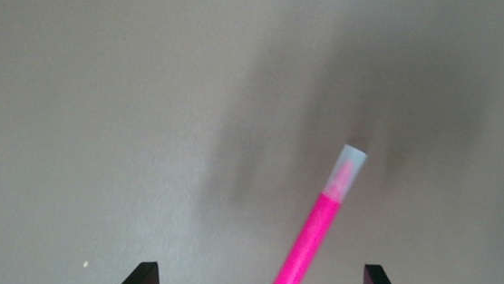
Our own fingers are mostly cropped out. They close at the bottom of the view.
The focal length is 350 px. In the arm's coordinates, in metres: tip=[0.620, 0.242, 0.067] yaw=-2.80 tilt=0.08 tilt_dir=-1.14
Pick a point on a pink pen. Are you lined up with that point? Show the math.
Pink pen: pixel (313, 239)
Where the gripper would land: (271, 230)
Error right in the picture ~ 0.028 m
Error up in the picture ~ -0.006 m
Picture right, in the arm's axes = (cos(yaw), sin(yaw)) = (cos(-2.80), sin(-2.80)) = (-0.942, -0.335)
Picture up, in the arm's axes = (-sin(yaw), cos(yaw)) = (0.335, -0.942)
Move = error right * picture right + error up * picture up = 0.028 * (-0.942, -0.335) + (-0.006) * (0.335, -0.942) = (-0.028, -0.004) m
Target = tip + move = (0.620, 0.242) + (-0.028, -0.004) = (0.592, 0.238) m
Length of the move = sqrt((-0.028)**2 + (-0.004)**2) = 0.028 m
Lined up (within 0.02 m)? 0.028 >= 0.02, so no
